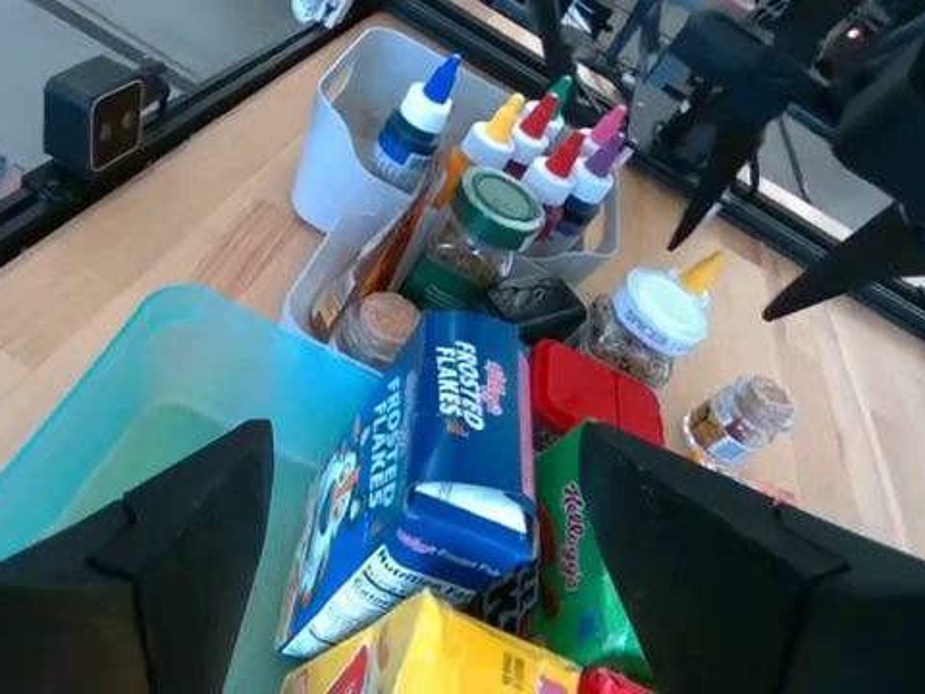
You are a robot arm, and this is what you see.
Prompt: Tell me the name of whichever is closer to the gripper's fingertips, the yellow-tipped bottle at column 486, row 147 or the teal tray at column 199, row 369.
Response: teal tray

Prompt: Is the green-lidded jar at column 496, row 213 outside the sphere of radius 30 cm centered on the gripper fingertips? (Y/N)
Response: N.

